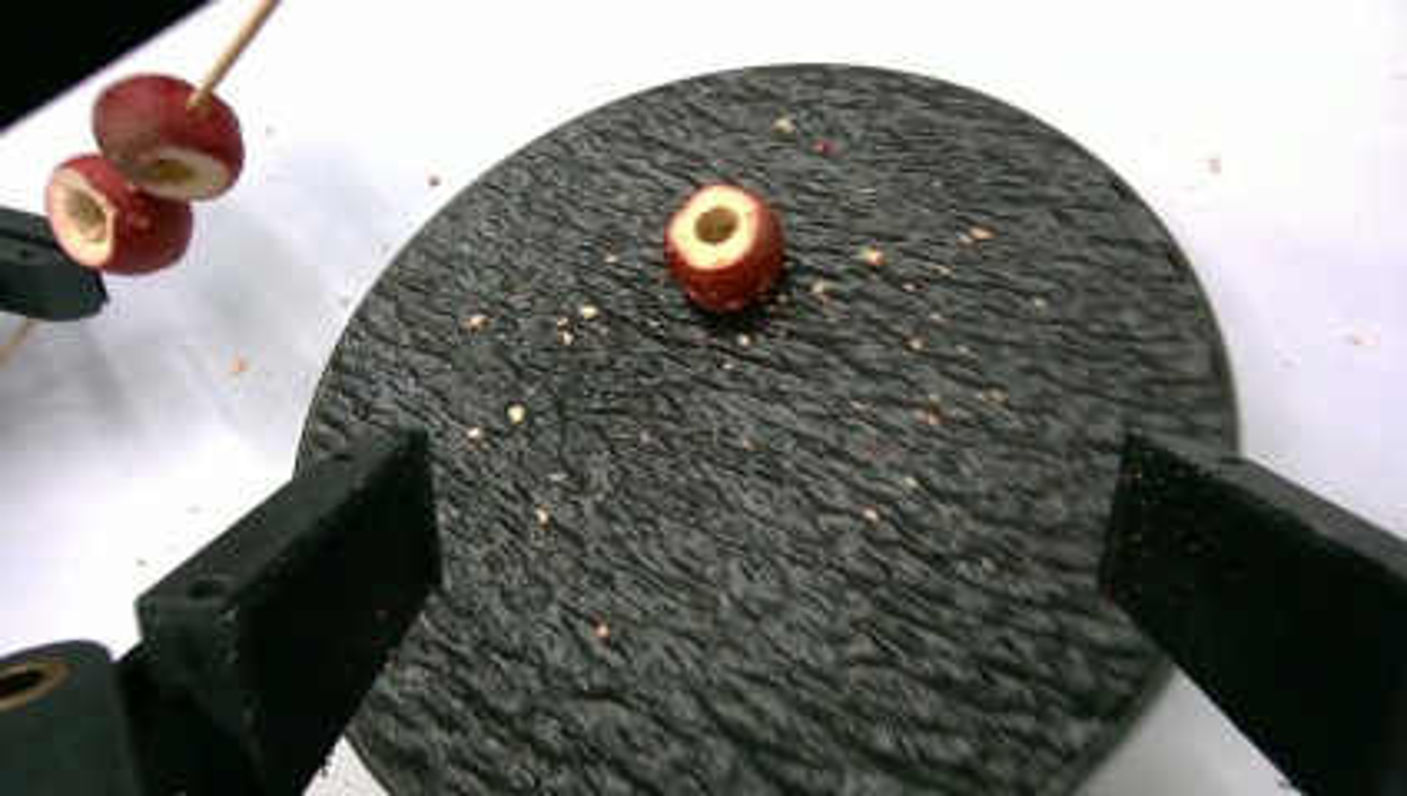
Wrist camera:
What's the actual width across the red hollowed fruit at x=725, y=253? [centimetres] About 2.9 cm.
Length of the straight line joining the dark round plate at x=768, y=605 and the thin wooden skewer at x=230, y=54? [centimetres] About 17.4 cm.
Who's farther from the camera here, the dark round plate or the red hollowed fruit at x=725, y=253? The red hollowed fruit.
